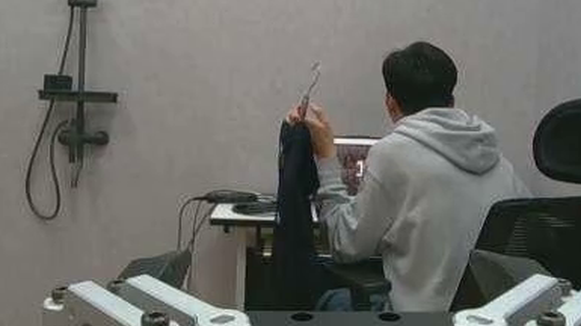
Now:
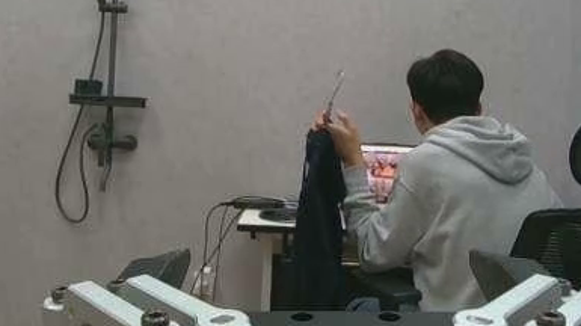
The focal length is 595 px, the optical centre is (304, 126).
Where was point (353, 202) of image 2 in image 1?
[324, 194]
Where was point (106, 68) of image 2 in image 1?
[76, 63]
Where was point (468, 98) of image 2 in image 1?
[442, 91]
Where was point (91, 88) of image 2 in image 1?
[61, 83]
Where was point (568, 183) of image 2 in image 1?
[532, 172]
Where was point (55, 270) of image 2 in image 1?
[28, 269]
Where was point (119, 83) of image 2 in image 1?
[90, 78]
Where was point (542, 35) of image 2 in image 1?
[511, 28]
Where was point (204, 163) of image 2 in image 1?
[177, 158]
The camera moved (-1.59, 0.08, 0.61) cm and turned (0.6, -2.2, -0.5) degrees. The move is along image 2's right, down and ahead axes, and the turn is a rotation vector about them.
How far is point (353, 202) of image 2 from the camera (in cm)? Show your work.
Same point in image 1: (324, 194)
Lens distortion: small
Corrected for the turn = (324, 194) rotated by (-0.6, 2.2, 0.5) degrees = (346, 201)
Parallax in x = 346 - 353 = -7 px, too small to triangulate
Depth ≈ 147.9 cm
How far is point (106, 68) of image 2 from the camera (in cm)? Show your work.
Same point in image 1: (76, 63)
Lens distortion: small
Corrected for the turn = (76, 63) rotated by (-0.6, 2.2, 0.5) degrees = (103, 68)
Parallax in x = 103 - 106 = -3 px, too small to triangulate
Depth ≈ 239.7 cm
